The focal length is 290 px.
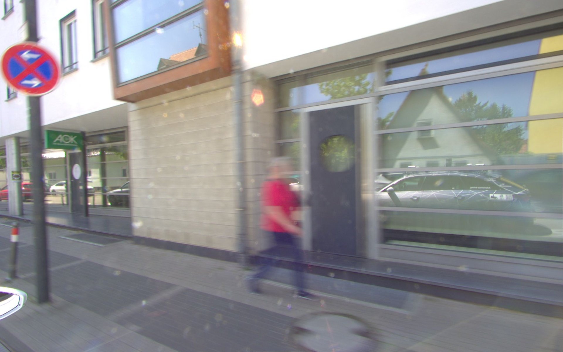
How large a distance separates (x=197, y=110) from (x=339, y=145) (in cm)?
257

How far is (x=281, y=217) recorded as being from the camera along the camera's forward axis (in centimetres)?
317

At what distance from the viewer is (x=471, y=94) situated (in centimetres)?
373

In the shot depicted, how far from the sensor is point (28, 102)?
9.38 metres

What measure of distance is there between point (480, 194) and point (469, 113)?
3.33 feet

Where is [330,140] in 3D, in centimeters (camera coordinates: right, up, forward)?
(79, 65, 472)

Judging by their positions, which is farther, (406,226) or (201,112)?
(201,112)

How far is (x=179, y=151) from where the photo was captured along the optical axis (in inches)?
215

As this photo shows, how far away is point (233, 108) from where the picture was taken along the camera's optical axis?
15.4 feet

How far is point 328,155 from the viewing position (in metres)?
4.75

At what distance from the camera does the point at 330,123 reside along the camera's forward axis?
14.5 ft

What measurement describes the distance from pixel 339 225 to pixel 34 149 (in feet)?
46.3

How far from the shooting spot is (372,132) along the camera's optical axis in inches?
162

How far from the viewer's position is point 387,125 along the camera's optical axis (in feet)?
14.0

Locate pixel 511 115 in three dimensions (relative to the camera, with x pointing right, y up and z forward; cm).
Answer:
(278, 77, 349)

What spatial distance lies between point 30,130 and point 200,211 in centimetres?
903

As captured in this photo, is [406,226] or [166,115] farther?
[166,115]

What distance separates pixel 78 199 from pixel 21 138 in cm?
320

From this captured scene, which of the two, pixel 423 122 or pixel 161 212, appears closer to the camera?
pixel 423 122

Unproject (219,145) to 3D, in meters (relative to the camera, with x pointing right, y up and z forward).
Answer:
(-1.06, 0.59, 4.90)

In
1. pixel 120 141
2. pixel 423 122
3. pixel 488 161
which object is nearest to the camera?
pixel 488 161

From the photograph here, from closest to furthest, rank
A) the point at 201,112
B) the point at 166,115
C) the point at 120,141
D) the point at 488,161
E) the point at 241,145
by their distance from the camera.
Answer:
the point at 488,161 < the point at 241,145 < the point at 201,112 < the point at 166,115 < the point at 120,141

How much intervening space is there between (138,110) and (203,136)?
6.83ft
